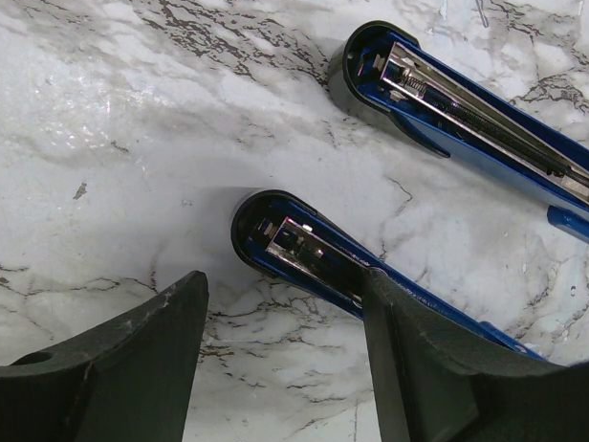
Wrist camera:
[INFO] range to the spot at pixel (370, 387): 19.0 centimetres
[INFO] 3D dist the spot at pixel (502, 318) to the spot at pixel (33, 254): 20.9 centimetres
[INFO] the spot at pixel (440, 222) rearward offset from the spot at pixel (384, 90): 4.7 centimetres
[INFO] dist the spot at pixel (370, 387) to the spot at pixel (440, 222): 8.3 centimetres
